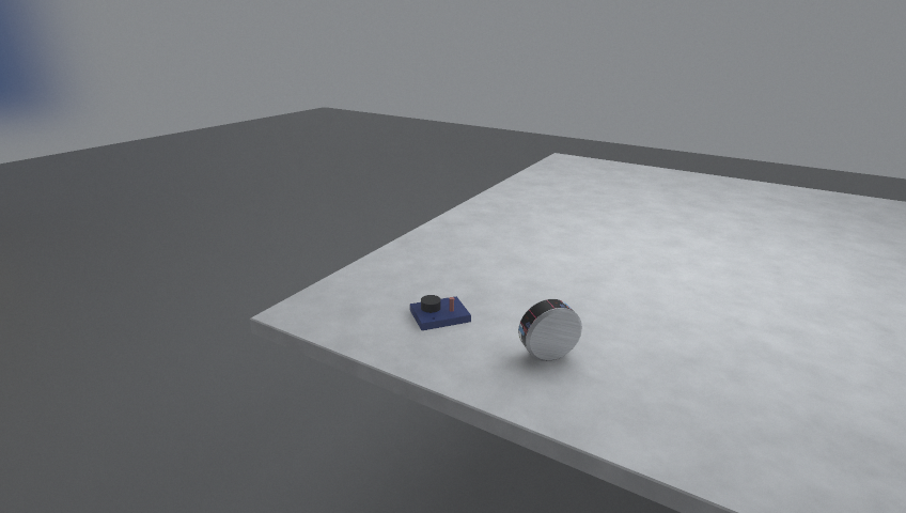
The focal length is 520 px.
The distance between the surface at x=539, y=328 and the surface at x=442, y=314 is 178mm.
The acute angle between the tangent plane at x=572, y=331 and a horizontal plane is 90 degrees.
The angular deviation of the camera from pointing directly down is 66 degrees.
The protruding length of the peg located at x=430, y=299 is 15mm.
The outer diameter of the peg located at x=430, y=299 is 32mm.
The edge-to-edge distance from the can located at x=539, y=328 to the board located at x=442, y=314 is 107mm.
